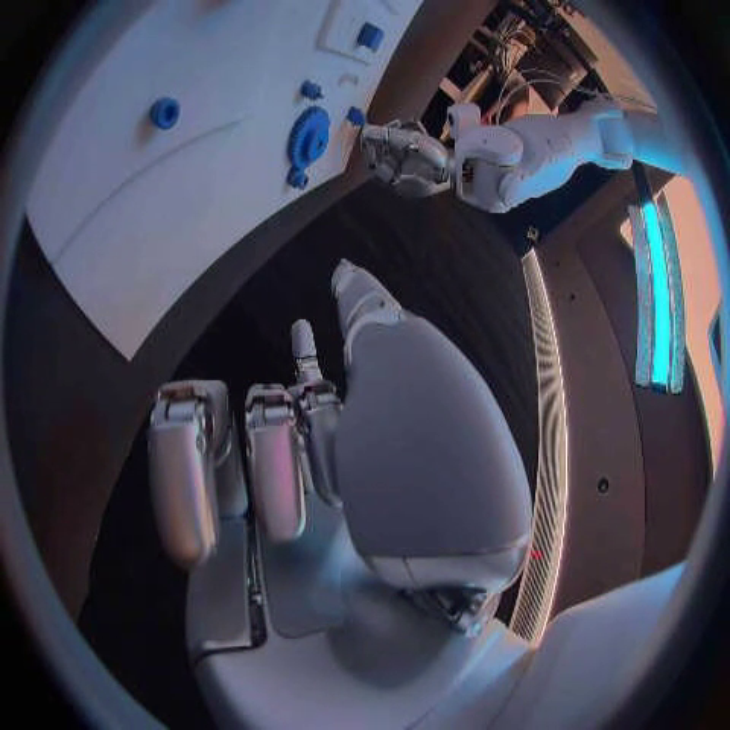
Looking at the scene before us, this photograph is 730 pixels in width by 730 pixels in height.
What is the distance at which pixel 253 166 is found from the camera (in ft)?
0.471

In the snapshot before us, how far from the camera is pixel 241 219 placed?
0.584ft

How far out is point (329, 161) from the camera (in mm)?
256

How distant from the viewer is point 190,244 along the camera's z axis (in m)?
0.132

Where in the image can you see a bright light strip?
(657, 289)

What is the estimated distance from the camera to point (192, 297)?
0.584ft

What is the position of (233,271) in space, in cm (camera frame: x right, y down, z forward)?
(-16.8, -10.0, 23.3)

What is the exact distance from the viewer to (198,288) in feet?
0.594

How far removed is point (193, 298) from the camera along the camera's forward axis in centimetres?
18.2

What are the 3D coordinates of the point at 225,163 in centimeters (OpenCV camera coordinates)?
(-10.9, -13.2, 11.5)

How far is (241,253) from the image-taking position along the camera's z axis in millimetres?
228
